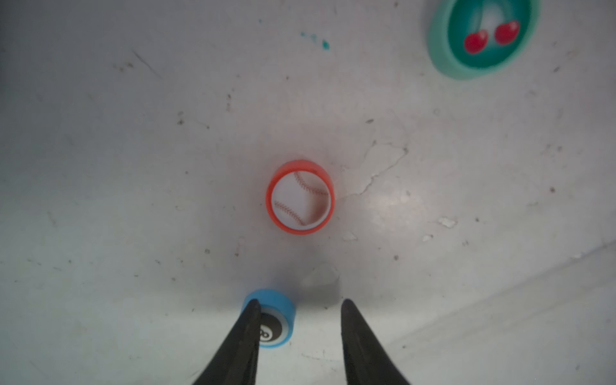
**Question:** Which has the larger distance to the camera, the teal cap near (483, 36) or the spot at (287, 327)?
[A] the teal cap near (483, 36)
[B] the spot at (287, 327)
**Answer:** B

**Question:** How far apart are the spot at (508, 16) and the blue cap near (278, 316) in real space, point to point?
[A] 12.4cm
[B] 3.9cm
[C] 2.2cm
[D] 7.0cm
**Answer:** A

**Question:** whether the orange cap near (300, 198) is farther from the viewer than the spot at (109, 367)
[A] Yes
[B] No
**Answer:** B

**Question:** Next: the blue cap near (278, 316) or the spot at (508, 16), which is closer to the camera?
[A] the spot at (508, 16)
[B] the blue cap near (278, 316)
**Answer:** A

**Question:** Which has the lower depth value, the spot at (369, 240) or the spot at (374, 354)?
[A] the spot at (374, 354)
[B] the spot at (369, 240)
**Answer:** A

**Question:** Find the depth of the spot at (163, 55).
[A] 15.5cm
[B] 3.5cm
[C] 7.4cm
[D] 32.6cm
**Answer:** C

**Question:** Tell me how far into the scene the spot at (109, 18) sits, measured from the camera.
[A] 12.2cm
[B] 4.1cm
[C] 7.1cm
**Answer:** C

